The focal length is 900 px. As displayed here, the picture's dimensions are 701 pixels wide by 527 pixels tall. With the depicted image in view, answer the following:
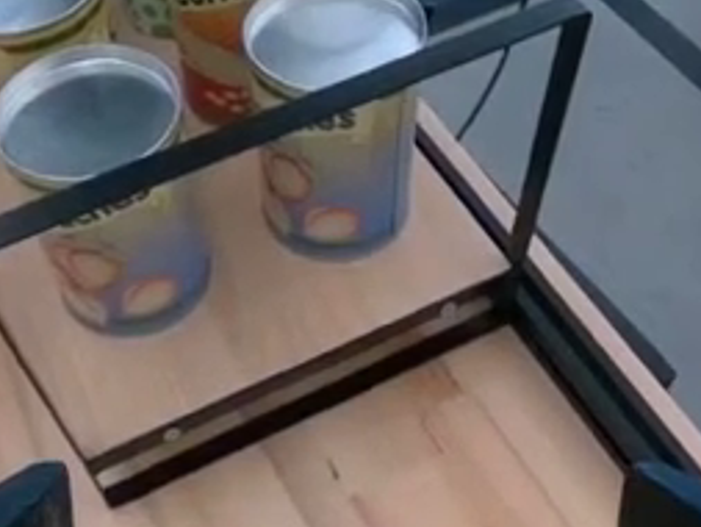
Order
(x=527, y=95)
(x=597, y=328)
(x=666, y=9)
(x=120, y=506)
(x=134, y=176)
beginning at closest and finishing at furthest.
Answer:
(x=134, y=176) < (x=120, y=506) < (x=597, y=328) < (x=527, y=95) < (x=666, y=9)

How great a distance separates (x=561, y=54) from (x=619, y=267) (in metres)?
1.245

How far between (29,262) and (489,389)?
217 millimetres

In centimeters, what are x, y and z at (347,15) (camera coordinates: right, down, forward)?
(-0.2, -9.3, 35.3)

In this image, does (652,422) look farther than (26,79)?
Yes

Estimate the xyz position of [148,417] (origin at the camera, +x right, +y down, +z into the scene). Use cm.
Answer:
(-8.2, 6.2, 35.4)

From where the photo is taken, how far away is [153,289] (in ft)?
1.173

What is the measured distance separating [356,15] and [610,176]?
133.9 cm

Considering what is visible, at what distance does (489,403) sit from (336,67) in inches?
6.62

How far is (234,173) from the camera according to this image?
432 mm

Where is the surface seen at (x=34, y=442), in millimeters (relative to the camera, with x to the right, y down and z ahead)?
(-144, 81, 395)

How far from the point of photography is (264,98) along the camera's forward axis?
34.3 cm

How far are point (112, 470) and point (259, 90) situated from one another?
16.9cm

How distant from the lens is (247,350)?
14.71 inches

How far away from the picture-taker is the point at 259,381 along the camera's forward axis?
0.365 m

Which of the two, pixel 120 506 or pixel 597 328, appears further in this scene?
pixel 597 328

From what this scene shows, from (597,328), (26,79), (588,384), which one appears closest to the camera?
(26,79)

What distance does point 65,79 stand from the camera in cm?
33.3

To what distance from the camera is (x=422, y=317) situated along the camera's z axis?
0.393 meters

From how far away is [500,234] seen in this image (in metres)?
0.443

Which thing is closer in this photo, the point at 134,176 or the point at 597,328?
the point at 134,176

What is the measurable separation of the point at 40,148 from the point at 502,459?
0.231 metres

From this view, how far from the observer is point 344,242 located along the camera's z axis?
393 millimetres
